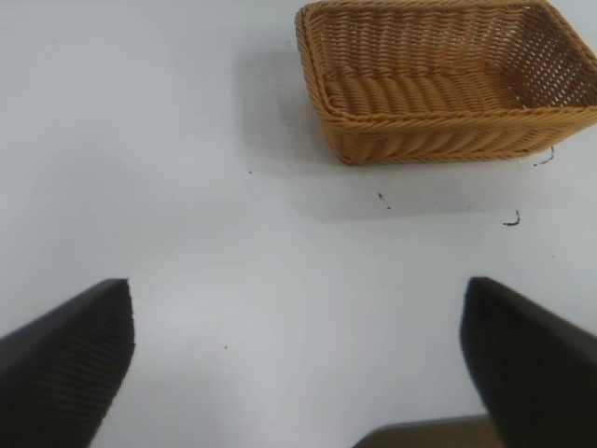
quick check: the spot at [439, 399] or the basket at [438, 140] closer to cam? the spot at [439, 399]
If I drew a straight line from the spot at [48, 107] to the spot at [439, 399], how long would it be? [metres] around 0.375 m
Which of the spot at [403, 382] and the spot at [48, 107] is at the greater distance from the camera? the spot at [48, 107]
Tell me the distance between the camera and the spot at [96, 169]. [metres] around 0.373 m
